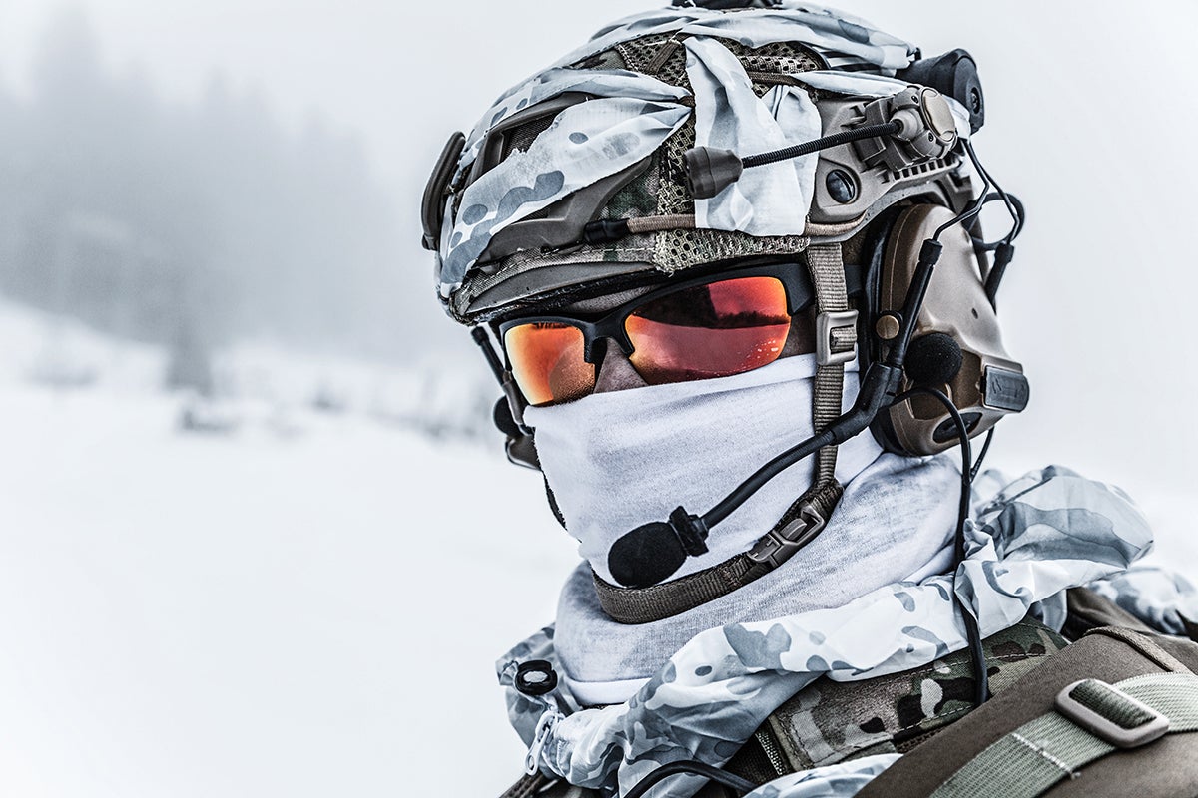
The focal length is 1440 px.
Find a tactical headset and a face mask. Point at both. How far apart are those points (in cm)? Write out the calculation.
Tactical headset: pixel (889, 261), depth ≈ 63.9 cm
Face mask: pixel (685, 455), depth ≈ 63.3 cm
Difference across the image ≈ 12.4 cm
Depth difference = 63.9 − 63.3 = 0.6 cm
Straight-line distance = √(difference across the image² + depth difference²) = √(12.4² + 0.6²) = 12.4 cm
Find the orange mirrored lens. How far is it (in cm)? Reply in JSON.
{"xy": [709, 330], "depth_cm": 62.3}
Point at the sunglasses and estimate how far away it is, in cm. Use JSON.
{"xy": [661, 333], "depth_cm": 62.7}
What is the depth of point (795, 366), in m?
0.632
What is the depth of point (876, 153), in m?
0.626
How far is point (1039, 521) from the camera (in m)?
0.644
